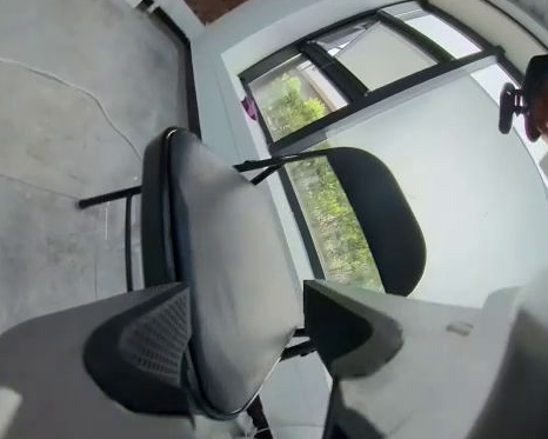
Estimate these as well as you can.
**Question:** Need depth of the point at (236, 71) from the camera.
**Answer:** 119 centimetres

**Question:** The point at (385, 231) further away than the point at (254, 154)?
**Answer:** no

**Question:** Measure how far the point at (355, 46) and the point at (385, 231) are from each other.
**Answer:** 165 centimetres

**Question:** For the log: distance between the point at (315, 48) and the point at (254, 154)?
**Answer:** 116 centimetres

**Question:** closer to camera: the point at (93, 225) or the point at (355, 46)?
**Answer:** the point at (93, 225)

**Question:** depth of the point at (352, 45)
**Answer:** 108 centimetres

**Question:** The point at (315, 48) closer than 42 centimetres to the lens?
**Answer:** no

